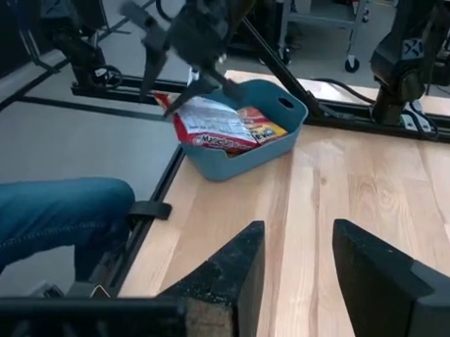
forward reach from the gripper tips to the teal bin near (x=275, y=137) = 408 mm
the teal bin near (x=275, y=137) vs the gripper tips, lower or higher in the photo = higher
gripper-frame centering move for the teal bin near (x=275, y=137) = right 2 mm, down 62 mm
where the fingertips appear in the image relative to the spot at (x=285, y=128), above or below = below
